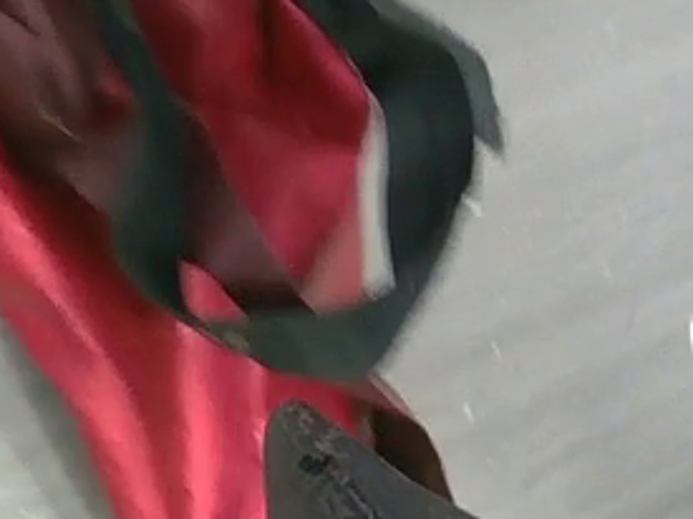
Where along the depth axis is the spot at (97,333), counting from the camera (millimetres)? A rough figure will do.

241

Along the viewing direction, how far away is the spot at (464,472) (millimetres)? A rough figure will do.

391

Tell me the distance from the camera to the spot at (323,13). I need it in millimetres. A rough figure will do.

255

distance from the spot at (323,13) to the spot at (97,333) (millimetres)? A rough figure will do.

90

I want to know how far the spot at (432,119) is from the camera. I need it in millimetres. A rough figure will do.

263

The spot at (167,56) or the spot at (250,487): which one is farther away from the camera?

spot at (250,487)

